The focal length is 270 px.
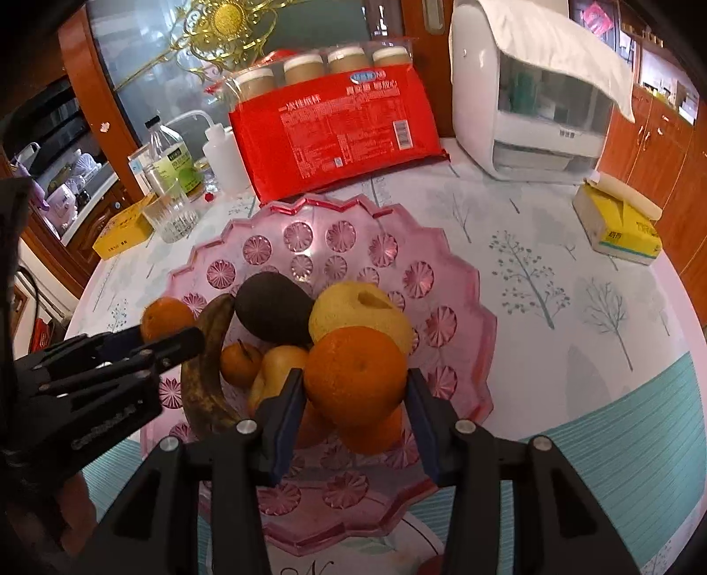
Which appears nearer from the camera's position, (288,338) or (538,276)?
(288,338)

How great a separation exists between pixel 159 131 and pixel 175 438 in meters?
0.522

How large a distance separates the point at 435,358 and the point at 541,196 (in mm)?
327

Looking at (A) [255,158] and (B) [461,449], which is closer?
(B) [461,449]

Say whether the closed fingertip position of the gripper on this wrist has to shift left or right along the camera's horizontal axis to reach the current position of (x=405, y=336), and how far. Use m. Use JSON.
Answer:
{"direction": "right", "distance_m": 0.030}

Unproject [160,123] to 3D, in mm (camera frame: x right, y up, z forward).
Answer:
(-349, 326, 306)

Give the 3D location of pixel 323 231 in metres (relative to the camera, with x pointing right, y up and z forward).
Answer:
(-0.029, 0.069, 0.246)

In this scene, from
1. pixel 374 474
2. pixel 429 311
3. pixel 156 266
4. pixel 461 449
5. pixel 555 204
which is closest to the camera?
pixel 461 449

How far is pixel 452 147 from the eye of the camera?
403 mm

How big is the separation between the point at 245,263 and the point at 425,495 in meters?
0.242

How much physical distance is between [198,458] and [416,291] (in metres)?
0.178

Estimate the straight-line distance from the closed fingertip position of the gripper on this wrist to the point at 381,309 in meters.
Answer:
0.050

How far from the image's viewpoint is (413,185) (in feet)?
1.128

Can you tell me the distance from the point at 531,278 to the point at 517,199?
0.146 metres

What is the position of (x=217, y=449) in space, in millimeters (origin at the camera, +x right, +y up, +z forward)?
(-41, -43, 64)

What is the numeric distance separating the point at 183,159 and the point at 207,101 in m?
0.146

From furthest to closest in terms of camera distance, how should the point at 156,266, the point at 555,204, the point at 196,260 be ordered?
the point at 156,266
the point at 555,204
the point at 196,260

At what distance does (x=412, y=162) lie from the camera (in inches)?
14.96

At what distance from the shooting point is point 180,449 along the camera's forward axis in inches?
2.44

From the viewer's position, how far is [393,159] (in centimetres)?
33.6

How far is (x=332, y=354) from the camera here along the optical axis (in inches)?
4.33

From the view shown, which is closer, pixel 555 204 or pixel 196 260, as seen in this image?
pixel 196 260

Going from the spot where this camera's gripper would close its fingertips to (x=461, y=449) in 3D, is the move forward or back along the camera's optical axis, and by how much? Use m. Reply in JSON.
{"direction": "back", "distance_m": 0.061}

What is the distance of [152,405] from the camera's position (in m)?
0.079

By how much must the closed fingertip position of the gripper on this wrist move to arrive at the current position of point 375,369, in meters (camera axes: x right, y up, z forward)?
(0.007, 0.011, -0.023)

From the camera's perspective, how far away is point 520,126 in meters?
0.239

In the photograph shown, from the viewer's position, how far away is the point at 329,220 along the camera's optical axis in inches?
9.52
